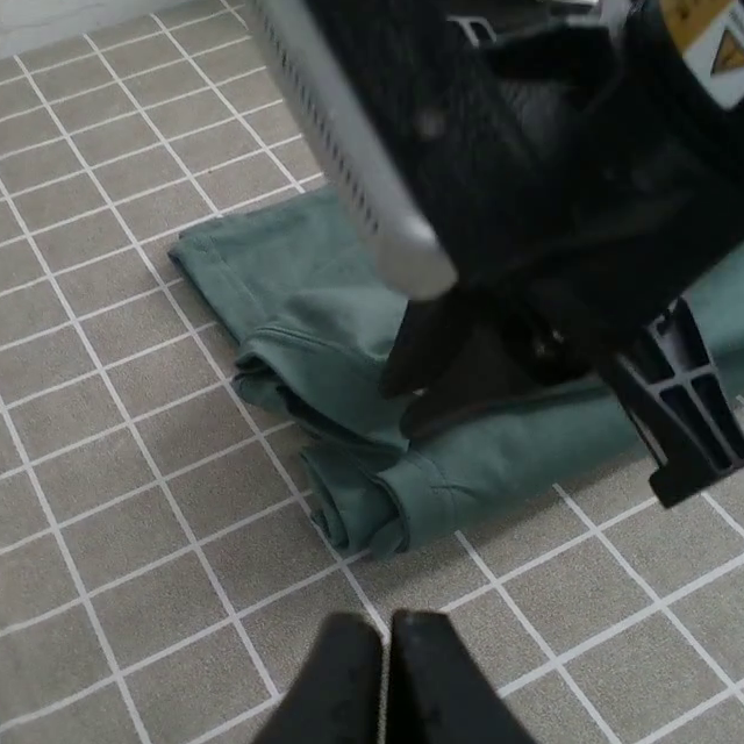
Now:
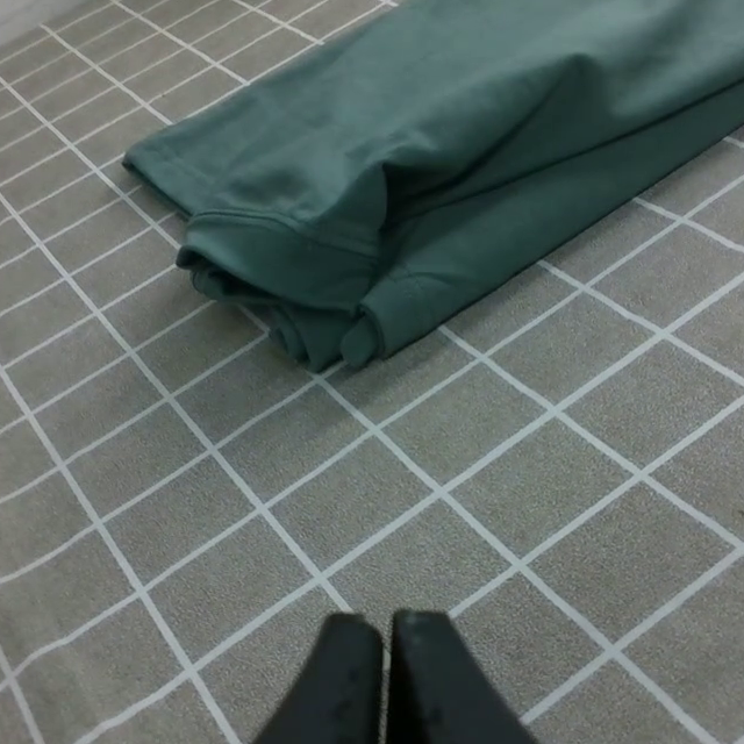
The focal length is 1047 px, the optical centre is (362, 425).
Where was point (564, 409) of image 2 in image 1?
[564, 663]
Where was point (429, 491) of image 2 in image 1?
hidden
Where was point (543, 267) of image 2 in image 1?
[558, 494]
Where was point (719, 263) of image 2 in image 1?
[717, 539]
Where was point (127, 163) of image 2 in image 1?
[172, 254]
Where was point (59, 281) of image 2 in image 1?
[92, 374]
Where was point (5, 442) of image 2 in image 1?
[29, 554]
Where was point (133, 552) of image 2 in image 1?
[150, 717]
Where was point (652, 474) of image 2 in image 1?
out of view
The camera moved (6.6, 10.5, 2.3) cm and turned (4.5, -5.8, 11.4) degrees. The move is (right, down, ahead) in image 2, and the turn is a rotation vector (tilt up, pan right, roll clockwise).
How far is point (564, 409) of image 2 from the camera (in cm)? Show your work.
Match in image 1: (564, 663)
Lens distortion: small
With the camera's turn undone = (564, 663) rotated by (-4.5, 5.8, -11.4) degrees = (735, 701)
Disparity in y = 701 - 409 = 292 px
Pixels from centre = 701 - 425 = 276 px
Depth = (focal length * move down - pixels from centre * move ahead) / disparity = (1047 * 10.5 - 276 * 2.3) / 292 = (10993.5 - 634.8) / 292 = 10358.7 / 292 = 35.5 cm
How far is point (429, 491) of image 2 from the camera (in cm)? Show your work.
Match in image 1: hidden, so can't triangulate
Depth ≈ 34.7 cm
